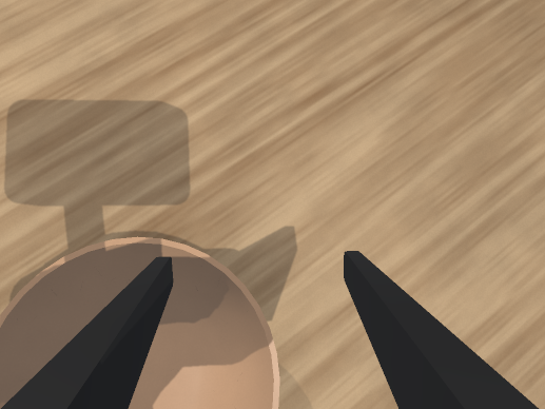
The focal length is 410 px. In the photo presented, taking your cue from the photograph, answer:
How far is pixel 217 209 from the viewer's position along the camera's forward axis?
0.247 meters

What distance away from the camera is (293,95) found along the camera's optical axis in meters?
0.267

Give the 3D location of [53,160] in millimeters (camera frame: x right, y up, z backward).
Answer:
(-129, 26, -242)

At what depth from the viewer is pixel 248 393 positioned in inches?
8.54

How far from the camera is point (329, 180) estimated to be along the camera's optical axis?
0.259 meters

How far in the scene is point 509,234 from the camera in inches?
10.46

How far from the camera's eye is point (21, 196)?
9.29 inches

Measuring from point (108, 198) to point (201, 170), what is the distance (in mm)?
57

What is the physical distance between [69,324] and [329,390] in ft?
0.480

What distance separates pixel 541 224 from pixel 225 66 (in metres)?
0.228

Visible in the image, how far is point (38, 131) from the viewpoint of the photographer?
244mm

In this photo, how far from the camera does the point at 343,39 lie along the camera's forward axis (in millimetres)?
280

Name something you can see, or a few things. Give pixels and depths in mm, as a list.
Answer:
- bowl (188, 361): 226 mm

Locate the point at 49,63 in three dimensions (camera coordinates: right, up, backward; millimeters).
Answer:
(-139, 88, -253)

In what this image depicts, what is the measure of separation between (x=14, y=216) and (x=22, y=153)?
38 millimetres
